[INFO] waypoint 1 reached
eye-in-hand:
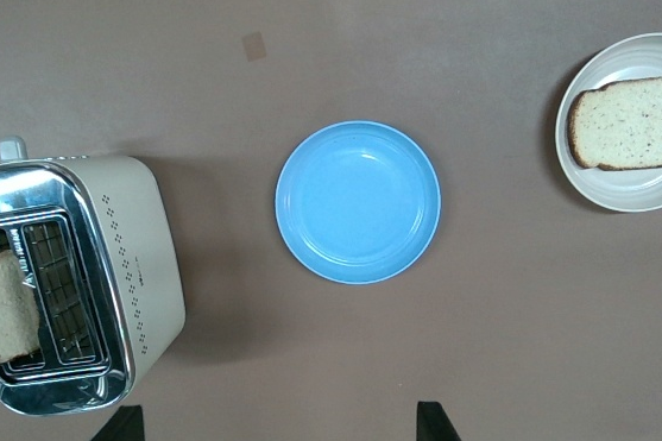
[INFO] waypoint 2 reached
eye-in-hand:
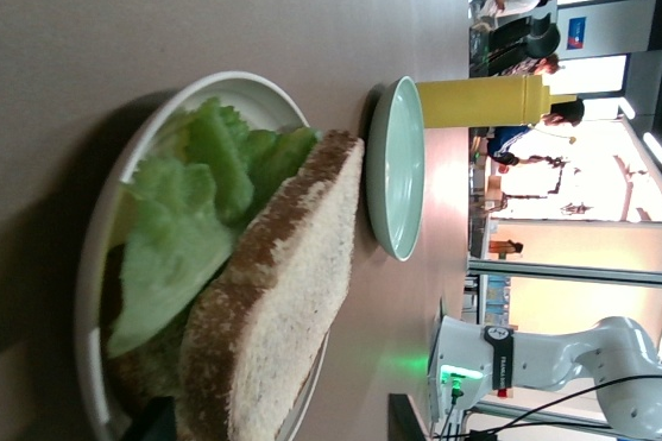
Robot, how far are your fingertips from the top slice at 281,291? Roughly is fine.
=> 0.05 m
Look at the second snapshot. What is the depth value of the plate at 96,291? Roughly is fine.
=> 0.14 m
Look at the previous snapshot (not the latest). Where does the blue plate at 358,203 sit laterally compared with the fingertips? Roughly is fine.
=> 0.07 m to the right
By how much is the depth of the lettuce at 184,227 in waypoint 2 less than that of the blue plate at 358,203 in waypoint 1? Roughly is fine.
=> 0.43 m
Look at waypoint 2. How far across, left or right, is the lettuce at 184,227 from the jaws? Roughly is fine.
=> 0.03 m to the left
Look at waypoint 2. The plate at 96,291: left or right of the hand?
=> left
